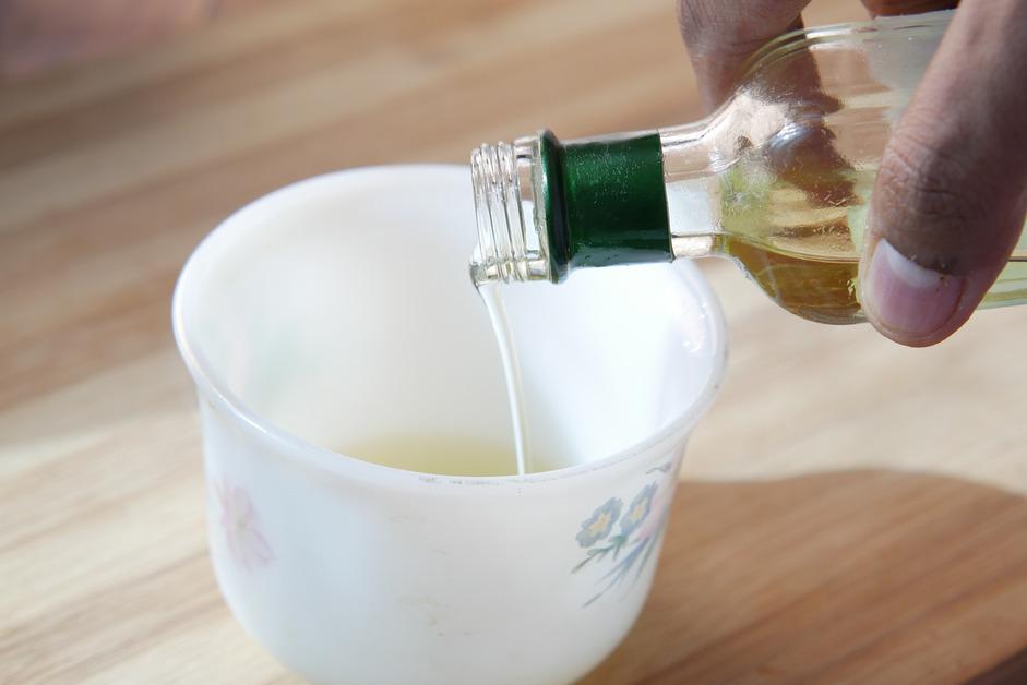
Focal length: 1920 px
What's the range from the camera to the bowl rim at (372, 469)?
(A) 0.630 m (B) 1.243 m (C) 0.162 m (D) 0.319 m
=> D
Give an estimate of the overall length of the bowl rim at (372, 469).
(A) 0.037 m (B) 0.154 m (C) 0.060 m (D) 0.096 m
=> D
